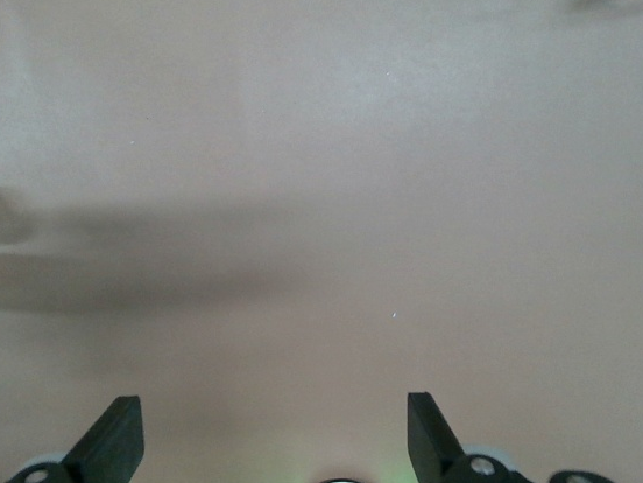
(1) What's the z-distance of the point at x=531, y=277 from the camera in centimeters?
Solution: 65.1 cm
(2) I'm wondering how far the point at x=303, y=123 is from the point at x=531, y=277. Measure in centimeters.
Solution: 38.9 cm
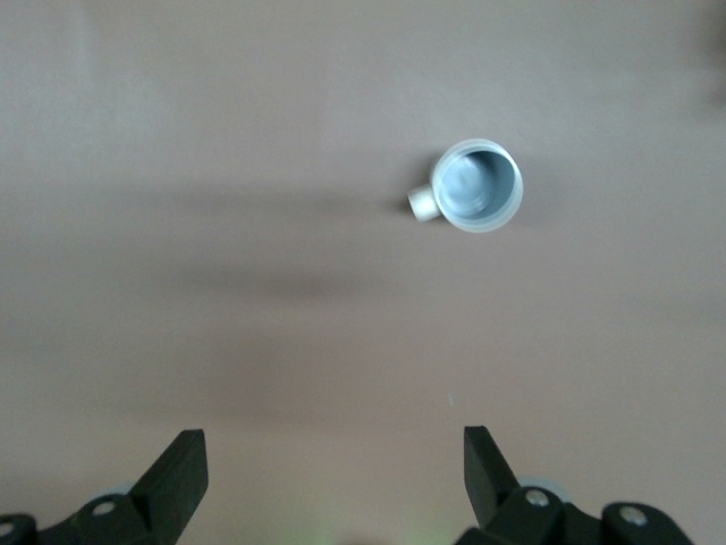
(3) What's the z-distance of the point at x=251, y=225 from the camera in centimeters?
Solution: 55.1 cm
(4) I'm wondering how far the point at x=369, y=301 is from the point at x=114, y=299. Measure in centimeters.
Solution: 34.7 cm
